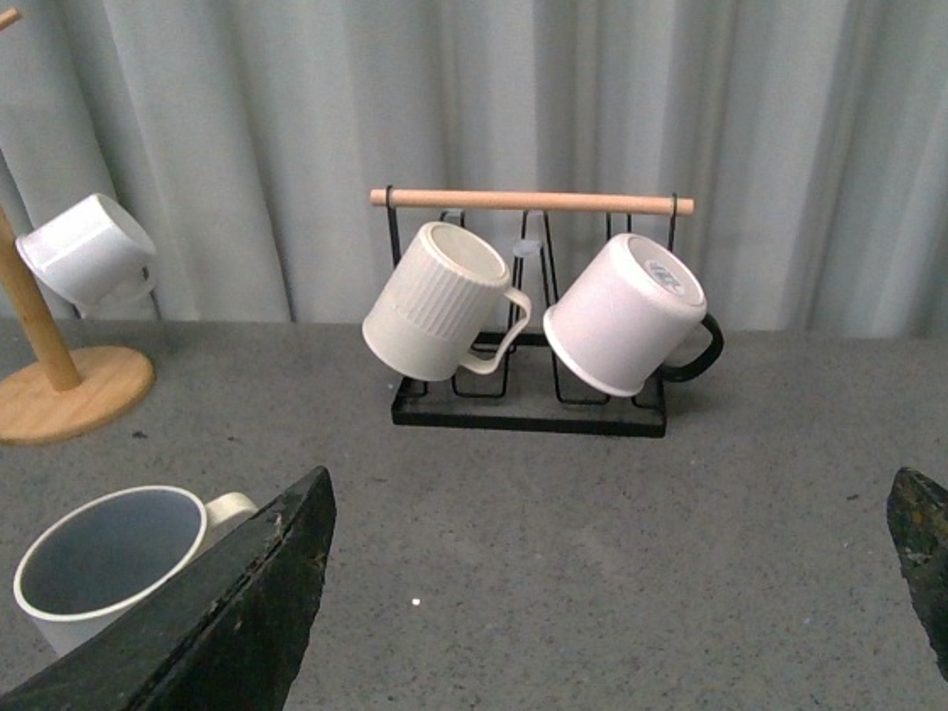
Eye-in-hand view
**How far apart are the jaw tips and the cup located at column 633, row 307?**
35.8 cm.

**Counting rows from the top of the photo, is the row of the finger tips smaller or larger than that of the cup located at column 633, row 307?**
Larger.

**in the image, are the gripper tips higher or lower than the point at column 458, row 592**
Higher.

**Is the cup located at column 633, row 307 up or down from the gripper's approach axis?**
Down.

